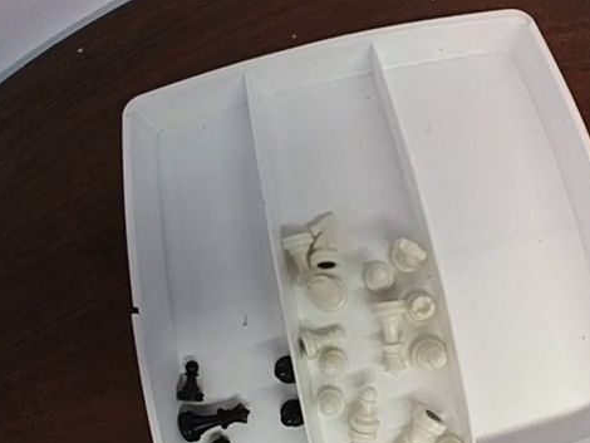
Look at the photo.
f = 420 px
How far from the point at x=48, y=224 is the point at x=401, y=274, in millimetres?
About 265 millimetres apart.
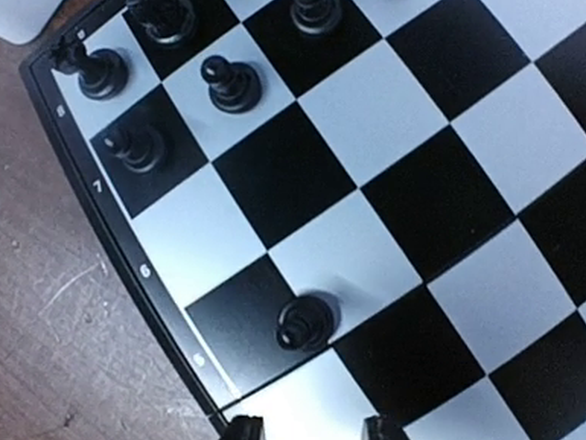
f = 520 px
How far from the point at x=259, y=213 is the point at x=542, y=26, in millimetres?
About 101 millimetres apart.
